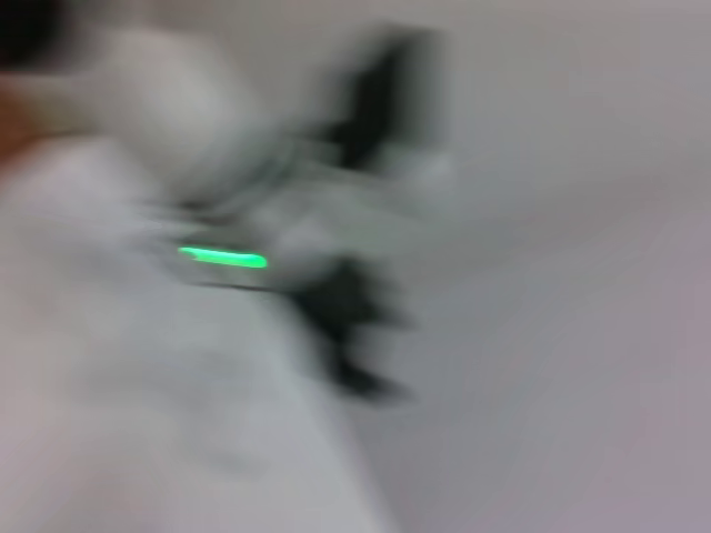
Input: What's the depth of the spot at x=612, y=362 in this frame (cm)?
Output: 75
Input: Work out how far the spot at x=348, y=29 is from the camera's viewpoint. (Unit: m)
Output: 0.85
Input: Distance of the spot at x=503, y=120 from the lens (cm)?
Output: 82
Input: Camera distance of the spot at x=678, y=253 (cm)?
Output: 77
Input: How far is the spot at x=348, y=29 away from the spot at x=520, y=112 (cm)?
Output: 24
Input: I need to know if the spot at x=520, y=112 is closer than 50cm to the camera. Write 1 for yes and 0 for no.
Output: 0
